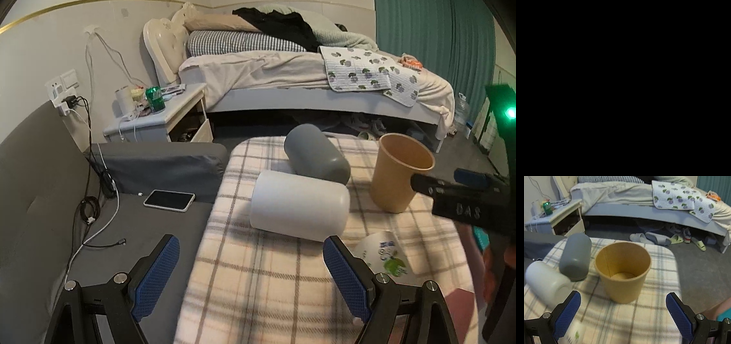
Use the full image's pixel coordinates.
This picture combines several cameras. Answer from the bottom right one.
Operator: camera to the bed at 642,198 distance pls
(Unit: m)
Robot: 0.947
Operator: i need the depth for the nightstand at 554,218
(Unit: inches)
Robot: 26.1
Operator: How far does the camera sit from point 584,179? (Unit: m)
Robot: 1.004
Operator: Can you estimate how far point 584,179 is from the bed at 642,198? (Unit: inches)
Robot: 29.3
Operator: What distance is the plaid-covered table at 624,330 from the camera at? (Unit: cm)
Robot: 16.8
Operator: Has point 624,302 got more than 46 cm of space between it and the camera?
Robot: No.
